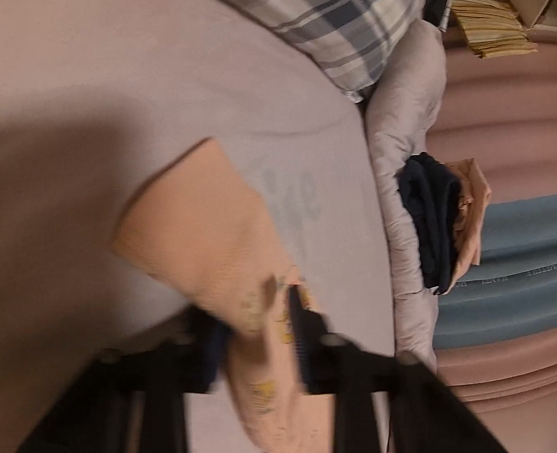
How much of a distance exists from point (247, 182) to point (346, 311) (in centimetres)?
17.9

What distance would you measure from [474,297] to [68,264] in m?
1.43

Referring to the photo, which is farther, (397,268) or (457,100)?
(457,100)

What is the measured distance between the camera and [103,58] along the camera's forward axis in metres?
0.08

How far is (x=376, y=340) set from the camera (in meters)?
0.34

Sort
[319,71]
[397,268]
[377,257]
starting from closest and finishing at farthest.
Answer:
[319,71] → [377,257] → [397,268]

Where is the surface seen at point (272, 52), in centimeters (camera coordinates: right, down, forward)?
(-0.3, -16.6, 20.1)

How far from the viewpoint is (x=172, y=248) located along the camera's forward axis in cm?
10.3

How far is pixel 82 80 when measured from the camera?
2.93 inches

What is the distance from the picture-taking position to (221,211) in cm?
12.7

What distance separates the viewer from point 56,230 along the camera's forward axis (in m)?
0.07

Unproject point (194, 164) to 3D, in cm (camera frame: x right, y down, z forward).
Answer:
(-4.2, -3.1, 11.9)

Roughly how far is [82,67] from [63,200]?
0.217 ft

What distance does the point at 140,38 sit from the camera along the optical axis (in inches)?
3.82

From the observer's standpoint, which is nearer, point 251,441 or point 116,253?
point 116,253

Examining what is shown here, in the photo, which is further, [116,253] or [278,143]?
[278,143]

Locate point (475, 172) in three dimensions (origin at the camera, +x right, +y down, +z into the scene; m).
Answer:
(0.432, -0.118, 0.419)

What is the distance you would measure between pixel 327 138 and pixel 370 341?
10.86 inches

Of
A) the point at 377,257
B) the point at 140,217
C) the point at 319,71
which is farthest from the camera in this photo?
the point at 377,257

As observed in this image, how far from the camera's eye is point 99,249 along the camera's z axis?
3.22 inches

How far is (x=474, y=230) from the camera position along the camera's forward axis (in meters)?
0.39

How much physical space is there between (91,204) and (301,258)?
151 millimetres
